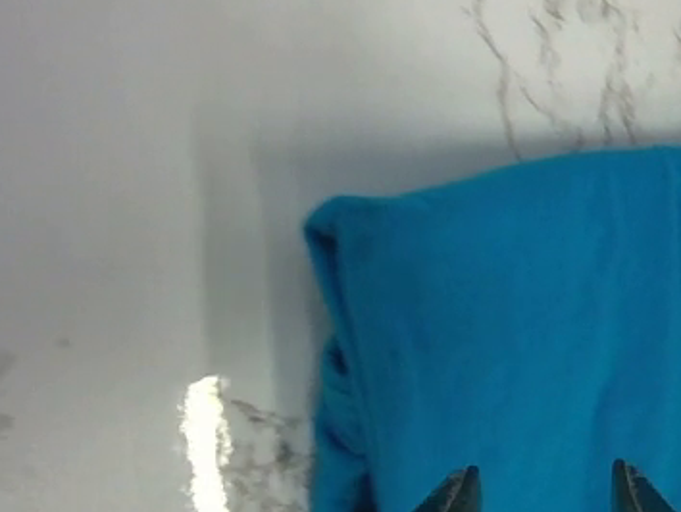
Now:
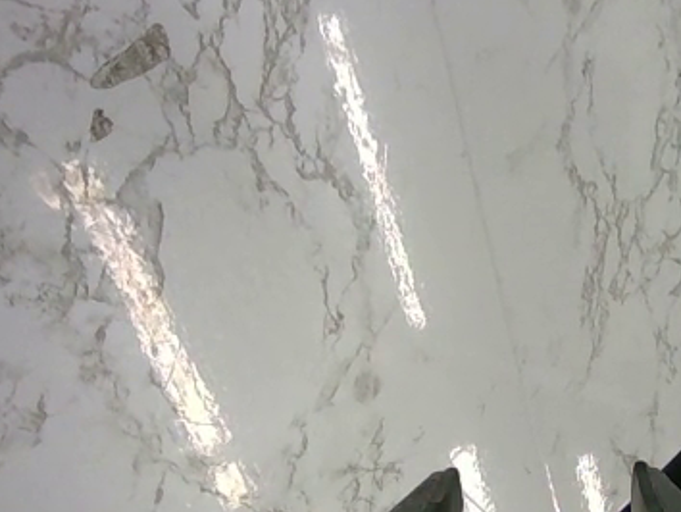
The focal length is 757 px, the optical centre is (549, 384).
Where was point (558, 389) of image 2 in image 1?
out of view
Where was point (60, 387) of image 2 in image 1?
out of view
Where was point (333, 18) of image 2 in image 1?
out of view
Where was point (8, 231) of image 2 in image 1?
out of view
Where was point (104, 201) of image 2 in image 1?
out of view
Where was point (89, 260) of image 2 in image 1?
out of view
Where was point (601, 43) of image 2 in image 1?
out of view
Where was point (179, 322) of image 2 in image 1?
out of view
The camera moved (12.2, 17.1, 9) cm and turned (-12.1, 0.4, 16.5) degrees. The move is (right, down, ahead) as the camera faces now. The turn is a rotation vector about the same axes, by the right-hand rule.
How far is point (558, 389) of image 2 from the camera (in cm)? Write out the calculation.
In image 1: out of view, so can't triangulate
Depth ≈ 39.0 cm
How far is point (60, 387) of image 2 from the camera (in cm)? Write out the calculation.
In image 1: out of view, so can't triangulate
Depth ≈ 21.6 cm
